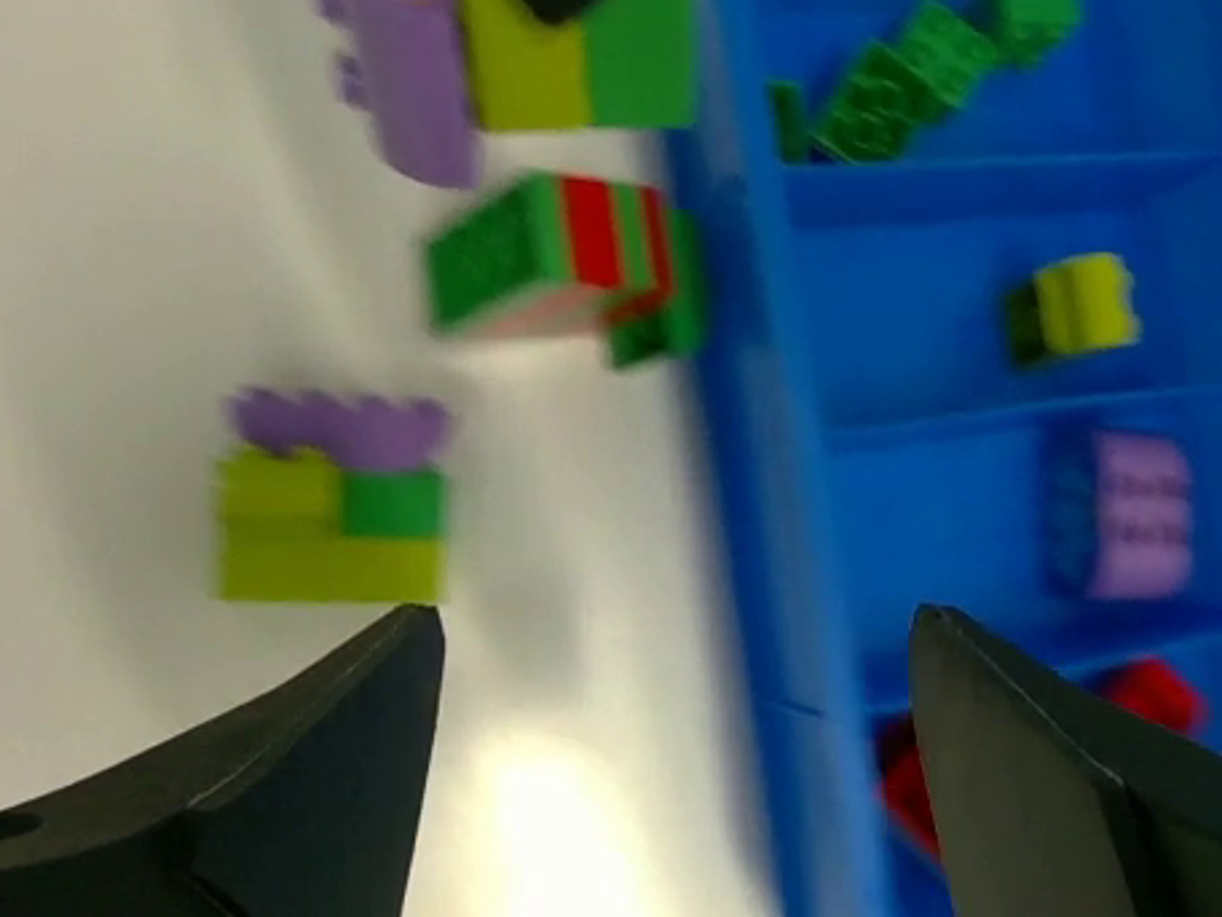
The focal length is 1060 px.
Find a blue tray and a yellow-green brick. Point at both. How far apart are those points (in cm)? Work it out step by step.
Blue tray: at (877, 433), depth: about 32.2 cm
Yellow-green brick: at (526, 63), depth: about 17.4 cm
Difference in the image plane: about 10.0 cm
Depth difference = 32.2 - 17.4 = 14.8 cm
Total distance = sqrt(difference in the image plane^2 + depth difference^2) = sqrt(10.0^2 + 14.8^2) = 17.9 cm
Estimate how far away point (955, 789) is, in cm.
12.6
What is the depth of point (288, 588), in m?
0.297
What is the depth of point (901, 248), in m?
0.392
